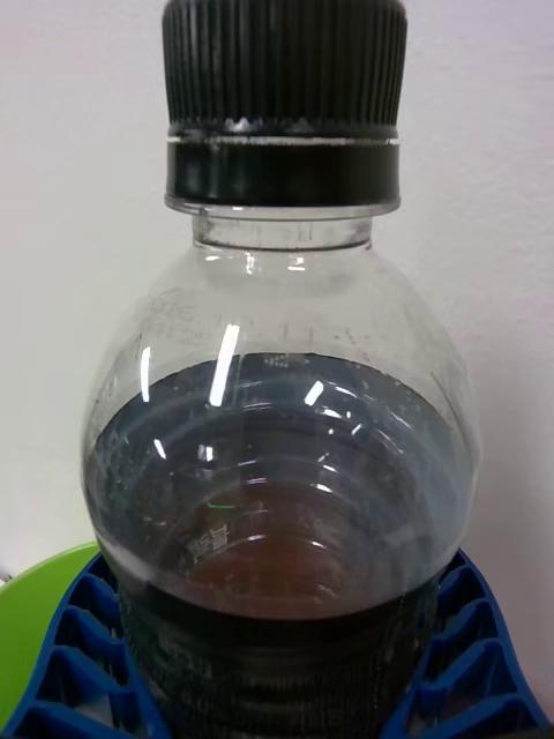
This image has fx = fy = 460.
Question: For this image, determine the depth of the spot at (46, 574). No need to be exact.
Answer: Roughly 13 in.

